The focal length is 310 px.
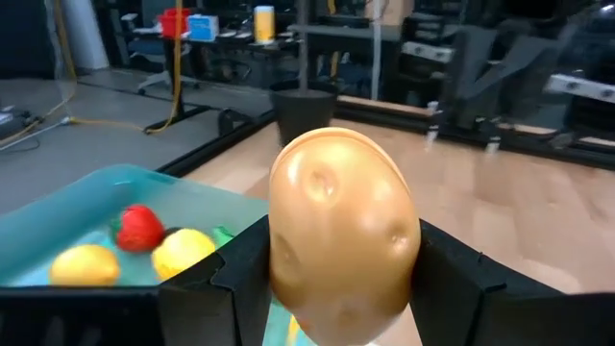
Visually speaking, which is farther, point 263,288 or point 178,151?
point 178,151

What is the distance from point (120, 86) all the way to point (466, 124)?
432.2 centimetres

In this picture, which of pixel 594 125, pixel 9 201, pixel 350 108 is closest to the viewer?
pixel 594 125

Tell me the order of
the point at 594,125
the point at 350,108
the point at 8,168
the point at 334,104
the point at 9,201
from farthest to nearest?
the point at 8,168, the point at 9,201, the point at 350,108, the point at 334,104, the point at 594,125

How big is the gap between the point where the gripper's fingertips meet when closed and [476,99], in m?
0.155

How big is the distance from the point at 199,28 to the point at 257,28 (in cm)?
40.7

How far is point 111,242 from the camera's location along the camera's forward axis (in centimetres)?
31.2

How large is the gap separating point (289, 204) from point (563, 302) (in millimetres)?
55

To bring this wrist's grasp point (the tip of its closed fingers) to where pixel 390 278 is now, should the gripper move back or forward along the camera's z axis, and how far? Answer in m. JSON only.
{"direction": "back", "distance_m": 0.033}

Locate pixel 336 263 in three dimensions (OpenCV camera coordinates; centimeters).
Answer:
(0.6, 2.1, 7.4)

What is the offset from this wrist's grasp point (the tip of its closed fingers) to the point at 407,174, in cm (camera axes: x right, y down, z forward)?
(14.0, -2.2, 37.0)

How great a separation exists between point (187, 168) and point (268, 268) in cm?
39.8

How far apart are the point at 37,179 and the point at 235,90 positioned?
92.81 inches

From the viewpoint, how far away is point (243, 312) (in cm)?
6.9

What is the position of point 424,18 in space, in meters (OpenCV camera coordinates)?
(0.101, -0.140, 0.273)

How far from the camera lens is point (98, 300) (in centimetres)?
3.5

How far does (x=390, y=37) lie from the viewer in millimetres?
932

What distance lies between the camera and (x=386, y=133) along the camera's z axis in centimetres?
62.3

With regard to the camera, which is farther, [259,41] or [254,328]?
[259,41]

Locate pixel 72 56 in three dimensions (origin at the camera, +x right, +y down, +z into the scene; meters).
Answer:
(-3.146, -1.588, 4.070)

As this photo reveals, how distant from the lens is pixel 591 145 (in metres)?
0.557

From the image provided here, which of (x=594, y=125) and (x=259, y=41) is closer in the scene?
(x=594, y=125)

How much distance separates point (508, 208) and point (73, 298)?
18.76 inches

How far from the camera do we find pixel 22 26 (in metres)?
3.367

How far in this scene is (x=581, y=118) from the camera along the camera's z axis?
22.9 cm

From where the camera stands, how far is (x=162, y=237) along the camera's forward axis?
0.308 metres

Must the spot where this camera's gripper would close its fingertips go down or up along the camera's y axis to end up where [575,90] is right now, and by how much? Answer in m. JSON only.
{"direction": "up", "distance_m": 0.081}
